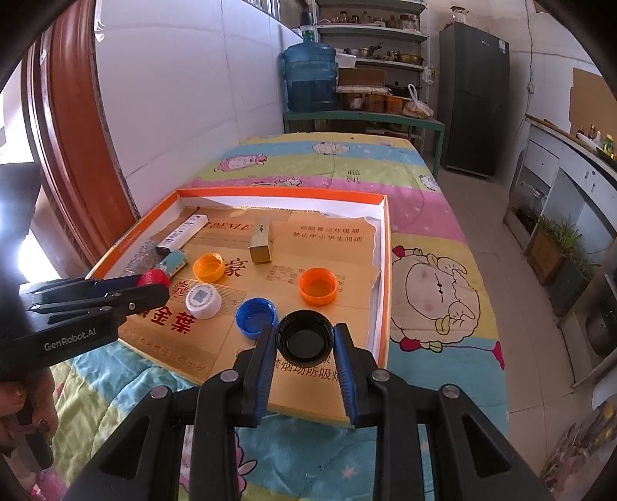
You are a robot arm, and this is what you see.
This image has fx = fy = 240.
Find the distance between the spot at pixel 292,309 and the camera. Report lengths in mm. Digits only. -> 184
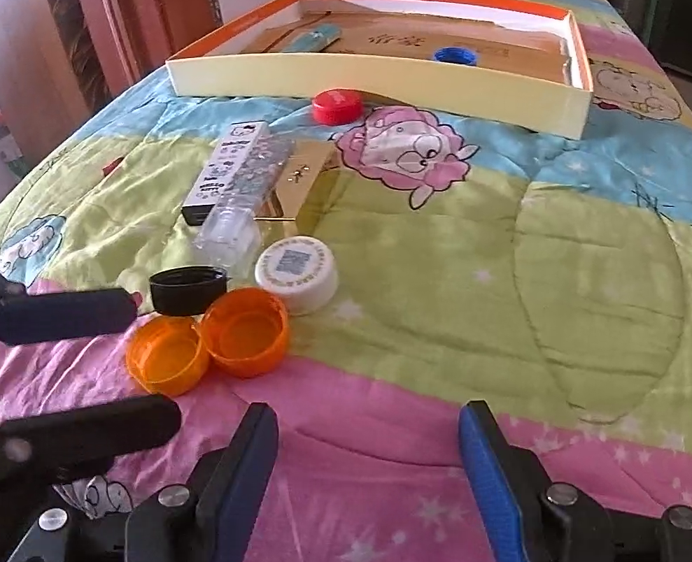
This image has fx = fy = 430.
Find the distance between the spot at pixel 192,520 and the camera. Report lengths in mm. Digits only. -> 70
